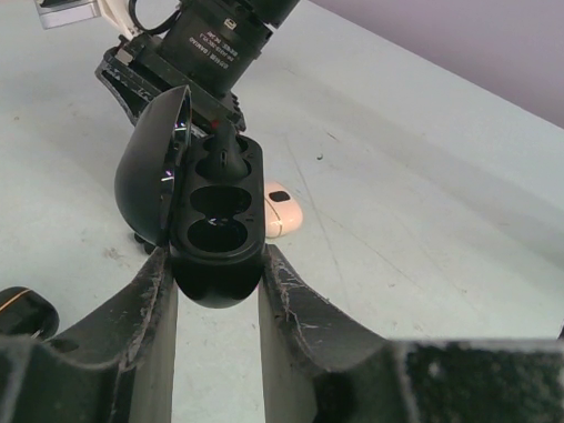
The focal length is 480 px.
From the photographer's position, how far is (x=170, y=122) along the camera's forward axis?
0.122 m

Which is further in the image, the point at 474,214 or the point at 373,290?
the point at 474,214

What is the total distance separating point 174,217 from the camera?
0.385ft

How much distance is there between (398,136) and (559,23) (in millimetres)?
313

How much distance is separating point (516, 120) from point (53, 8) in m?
0.597

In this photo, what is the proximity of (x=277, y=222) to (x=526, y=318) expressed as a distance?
0.213 m

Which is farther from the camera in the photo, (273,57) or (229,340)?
(273,57)

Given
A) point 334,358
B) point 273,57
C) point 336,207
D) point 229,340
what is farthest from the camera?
point 273,57

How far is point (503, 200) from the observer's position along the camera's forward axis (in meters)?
0.518

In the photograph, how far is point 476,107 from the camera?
2.197ft

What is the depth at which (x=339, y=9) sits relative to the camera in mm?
858

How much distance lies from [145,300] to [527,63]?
0.764 meters

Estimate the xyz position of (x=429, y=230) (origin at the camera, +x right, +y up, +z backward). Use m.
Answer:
(0.132, -0.017, -0.452)

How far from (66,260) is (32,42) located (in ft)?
1.100

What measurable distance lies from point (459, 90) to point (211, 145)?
0.644 m

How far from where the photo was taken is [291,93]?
0.578 metres

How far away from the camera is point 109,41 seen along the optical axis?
0.568m

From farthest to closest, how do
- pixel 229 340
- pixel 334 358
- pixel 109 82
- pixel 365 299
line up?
1. pixel 365 299
2. pixel 229 340
3. pixel 109 82
4. pixel 334 358

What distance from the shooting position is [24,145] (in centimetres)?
39.5

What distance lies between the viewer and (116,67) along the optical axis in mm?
280

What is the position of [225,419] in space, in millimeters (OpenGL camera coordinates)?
(-33, -120, -276)

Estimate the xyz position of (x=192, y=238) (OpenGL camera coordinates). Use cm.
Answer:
(-2.2, -0.7, -11.6)

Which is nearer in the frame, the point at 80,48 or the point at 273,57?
the point at 80,48
